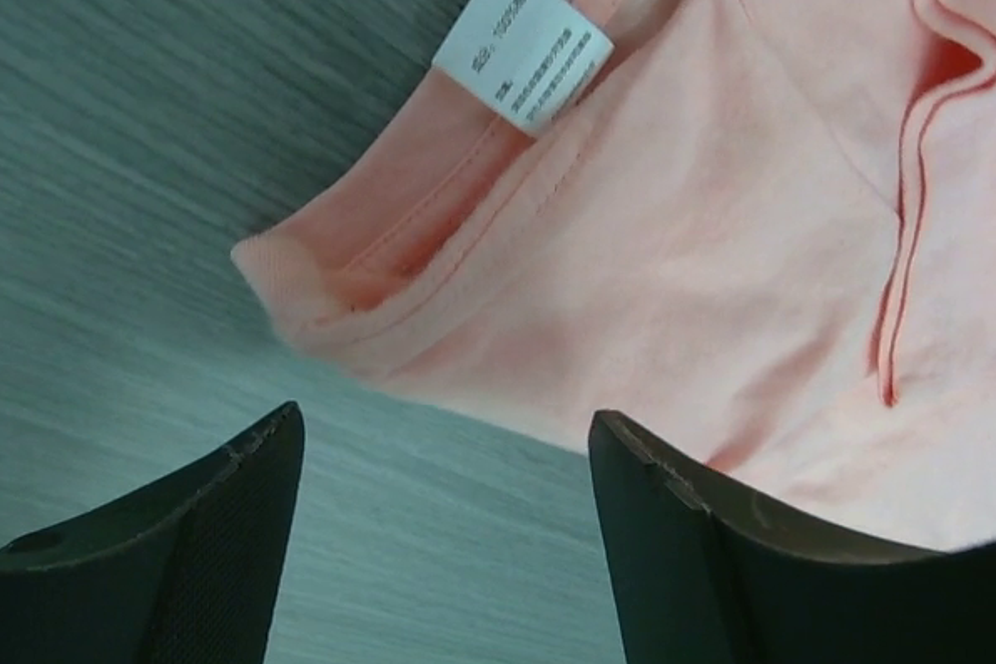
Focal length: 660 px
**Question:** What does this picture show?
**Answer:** It shows a close view of a pink garment with a white tag on a grey-green surface, with two dark gripper fingers in the foreground.

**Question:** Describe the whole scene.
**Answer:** A pink fabric garment with stitched edges and a printed white tag is spread over a grey-green, streaky surface. Two dark gripper fingers reach in from the bottom of the view, one on each side.

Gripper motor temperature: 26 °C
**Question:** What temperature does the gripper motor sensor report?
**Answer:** The gripper motor sensor reports 26 °C.

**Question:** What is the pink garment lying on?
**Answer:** It is lying on a grey-green surface with a streaky, wood-like grain.

**Question:** From the tips of the fingers, how far is it to the white label at (522,40), in m?
**Answer:** 0.082

